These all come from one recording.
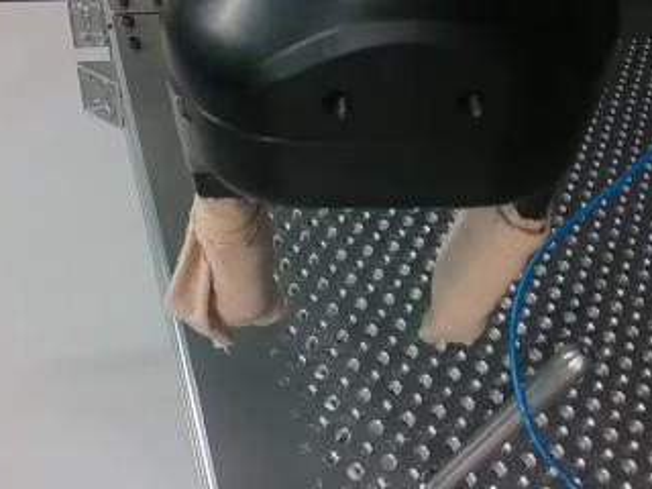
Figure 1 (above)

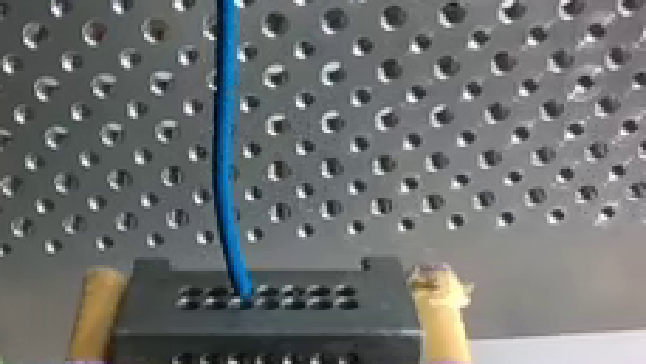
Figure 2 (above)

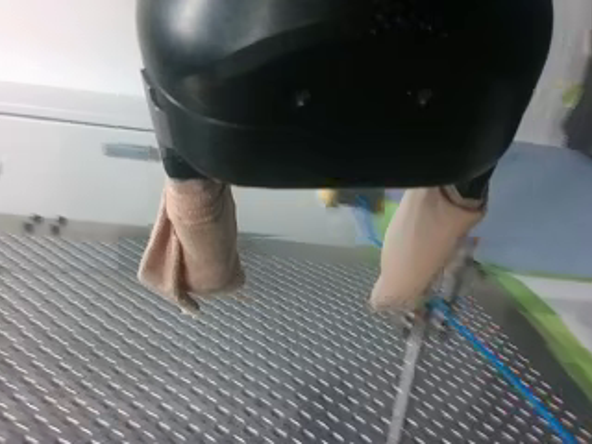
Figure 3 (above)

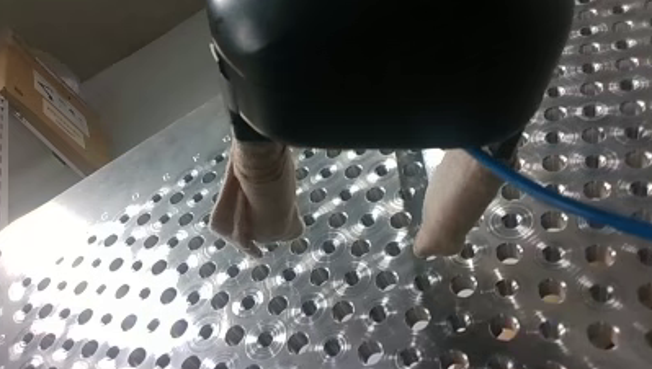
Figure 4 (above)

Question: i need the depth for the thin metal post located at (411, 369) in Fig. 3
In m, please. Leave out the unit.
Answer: 0.338

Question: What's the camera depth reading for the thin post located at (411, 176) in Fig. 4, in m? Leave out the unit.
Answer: 0.217

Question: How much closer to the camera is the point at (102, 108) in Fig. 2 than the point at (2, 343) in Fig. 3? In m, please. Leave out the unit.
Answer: 0.140

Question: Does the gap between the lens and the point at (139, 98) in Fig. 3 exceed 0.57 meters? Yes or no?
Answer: Yes

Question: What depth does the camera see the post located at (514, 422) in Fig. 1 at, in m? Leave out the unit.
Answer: 0.245

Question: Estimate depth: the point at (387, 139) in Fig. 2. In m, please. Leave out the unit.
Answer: 0.316

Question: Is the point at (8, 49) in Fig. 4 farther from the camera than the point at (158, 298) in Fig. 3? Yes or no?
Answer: Yes

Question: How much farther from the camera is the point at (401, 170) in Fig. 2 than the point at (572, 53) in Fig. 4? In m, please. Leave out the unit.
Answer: 0.093

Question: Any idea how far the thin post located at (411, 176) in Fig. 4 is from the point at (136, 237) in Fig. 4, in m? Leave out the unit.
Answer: 0.144

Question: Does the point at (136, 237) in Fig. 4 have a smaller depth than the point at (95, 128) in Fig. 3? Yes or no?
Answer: Yes

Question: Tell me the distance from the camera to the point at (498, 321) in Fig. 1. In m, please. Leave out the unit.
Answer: 0.418

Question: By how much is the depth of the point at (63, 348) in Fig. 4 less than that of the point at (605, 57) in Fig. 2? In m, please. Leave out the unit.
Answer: 0.083

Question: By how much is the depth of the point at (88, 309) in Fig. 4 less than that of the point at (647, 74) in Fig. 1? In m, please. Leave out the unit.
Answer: 0.403

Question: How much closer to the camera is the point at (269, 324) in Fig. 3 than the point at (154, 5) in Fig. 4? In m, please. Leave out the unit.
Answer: 1.724

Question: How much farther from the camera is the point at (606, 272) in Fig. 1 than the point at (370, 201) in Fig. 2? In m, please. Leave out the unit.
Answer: 0.129

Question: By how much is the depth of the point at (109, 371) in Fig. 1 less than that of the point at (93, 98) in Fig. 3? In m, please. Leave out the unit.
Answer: 0.774

